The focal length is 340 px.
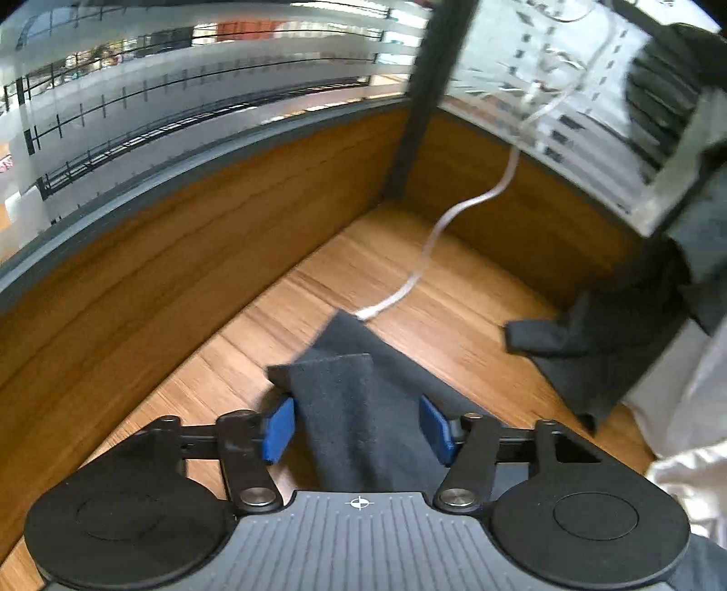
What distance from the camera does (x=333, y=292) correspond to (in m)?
0.275

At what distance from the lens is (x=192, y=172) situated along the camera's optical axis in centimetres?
12.8

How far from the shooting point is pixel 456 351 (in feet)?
0.888

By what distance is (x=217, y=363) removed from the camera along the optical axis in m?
0.212

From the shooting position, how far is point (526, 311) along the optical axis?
1.068ft

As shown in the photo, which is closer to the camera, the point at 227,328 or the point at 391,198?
the point at 227,328

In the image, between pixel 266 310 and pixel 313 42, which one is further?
pixel 266 310

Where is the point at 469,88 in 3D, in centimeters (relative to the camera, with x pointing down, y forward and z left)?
(-22.1, 27.5, -11.0)

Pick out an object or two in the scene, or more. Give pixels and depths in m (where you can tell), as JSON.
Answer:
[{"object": "white cable", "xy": [452, 213]}, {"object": "black garment", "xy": [609, 336], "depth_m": 0.273}]

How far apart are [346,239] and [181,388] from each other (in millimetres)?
199

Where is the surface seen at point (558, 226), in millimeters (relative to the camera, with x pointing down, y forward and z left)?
(-87, 301, -205)

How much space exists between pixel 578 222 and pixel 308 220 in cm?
26.3

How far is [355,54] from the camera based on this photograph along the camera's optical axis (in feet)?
0.633

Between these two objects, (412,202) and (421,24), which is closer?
(421,24)

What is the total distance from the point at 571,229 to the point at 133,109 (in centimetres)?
36.6

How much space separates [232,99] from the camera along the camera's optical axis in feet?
0.447

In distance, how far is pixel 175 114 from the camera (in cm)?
11.4

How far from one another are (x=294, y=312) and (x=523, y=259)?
0.252m
